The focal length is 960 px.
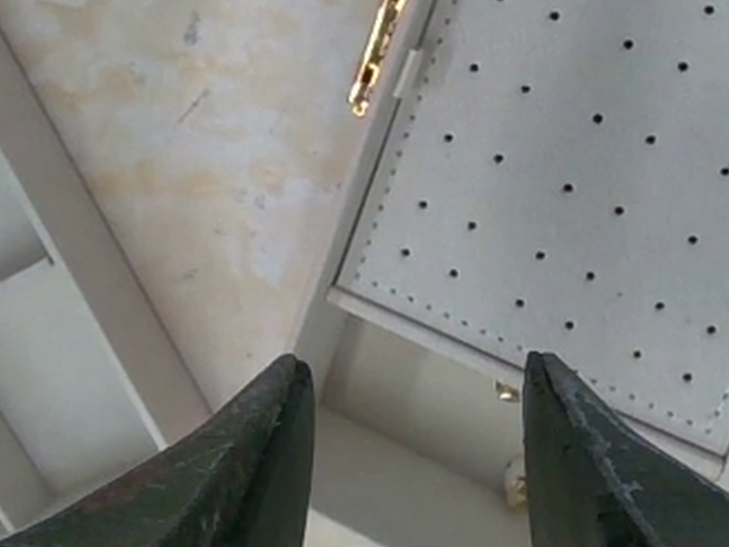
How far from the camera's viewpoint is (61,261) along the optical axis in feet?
1.06

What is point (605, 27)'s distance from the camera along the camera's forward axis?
0.627 ft

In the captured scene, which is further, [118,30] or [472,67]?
[118,30]

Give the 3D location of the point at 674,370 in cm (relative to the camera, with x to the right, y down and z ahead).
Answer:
(6.9, 2.1, 20.8)

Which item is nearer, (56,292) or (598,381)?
(598,381)

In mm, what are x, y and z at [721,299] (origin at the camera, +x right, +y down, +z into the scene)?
(76, 5, 199)

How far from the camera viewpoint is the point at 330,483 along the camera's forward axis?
0.30 meters

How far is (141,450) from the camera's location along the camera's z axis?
36.0cm

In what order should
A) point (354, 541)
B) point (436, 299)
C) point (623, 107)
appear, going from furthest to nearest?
point (354, 541), point (436, 299), point (623, 107)

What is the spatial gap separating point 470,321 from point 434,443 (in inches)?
4.29

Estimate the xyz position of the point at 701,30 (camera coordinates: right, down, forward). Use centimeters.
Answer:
(6.7, -4.8, 18.5)

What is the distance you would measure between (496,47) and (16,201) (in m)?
0.21

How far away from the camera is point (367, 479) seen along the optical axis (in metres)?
0.31

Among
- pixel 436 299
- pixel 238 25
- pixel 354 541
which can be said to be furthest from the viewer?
pixel 354 541

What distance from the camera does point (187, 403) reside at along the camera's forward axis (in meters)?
0.34

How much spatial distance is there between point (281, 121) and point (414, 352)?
0.279 feet

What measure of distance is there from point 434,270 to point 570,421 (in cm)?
11.0

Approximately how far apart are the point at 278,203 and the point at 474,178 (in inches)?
4.55

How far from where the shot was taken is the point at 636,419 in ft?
0.70

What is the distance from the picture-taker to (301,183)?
308mm

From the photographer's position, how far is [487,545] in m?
0.30

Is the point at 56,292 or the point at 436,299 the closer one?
the point at 436,299

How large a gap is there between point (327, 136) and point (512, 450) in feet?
0.38
